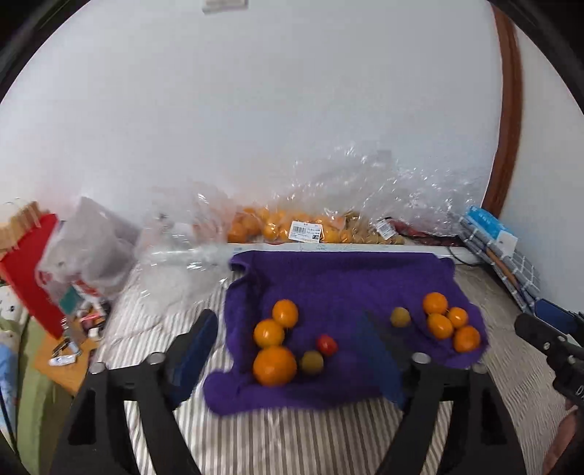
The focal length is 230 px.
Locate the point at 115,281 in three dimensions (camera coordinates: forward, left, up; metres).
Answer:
(0.391, 0.390, -0.062)

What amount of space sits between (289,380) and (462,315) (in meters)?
0.25

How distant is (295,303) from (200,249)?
0.495ft

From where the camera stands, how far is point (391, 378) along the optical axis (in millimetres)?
69

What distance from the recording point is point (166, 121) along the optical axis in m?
0.34

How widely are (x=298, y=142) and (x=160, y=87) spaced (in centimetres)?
31.4

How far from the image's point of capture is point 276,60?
12.08 inches

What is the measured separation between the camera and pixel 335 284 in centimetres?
33.2

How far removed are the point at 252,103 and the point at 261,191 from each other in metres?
0.18

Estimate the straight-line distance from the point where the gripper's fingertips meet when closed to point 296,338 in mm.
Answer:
144

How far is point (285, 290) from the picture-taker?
32.1 cm

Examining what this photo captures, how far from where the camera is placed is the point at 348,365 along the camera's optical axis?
8.96 inches

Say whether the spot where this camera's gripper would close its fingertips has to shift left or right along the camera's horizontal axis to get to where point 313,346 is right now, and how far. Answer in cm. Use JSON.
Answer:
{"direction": "right", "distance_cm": 3.0}

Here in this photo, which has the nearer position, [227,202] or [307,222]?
[227,202]

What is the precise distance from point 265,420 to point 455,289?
329 mm

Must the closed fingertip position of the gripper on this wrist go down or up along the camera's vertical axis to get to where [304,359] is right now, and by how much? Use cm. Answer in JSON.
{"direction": "down", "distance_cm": 7.7}

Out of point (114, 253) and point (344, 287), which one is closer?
point (344, 287)

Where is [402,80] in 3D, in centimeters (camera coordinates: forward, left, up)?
(33.2, -24.8, 37.8)

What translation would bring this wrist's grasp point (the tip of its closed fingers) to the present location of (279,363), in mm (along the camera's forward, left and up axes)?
(66, 9, -70)

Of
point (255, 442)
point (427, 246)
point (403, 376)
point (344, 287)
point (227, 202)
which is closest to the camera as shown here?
point (403, 376)

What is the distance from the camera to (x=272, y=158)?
1.384ft

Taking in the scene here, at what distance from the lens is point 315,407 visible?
19.1 cm

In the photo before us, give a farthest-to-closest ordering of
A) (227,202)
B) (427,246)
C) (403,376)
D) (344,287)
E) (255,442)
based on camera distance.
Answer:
1. (427,246)
2. (227,202)
3. (344,287)
4. (255,442)
5. (403,376)

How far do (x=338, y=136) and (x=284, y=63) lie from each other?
191 mm

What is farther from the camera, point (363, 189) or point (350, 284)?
point (363, 189)

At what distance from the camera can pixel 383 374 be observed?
0.08 metres

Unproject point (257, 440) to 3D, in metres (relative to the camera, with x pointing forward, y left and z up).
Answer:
(0.161, 0.030, -0.182)
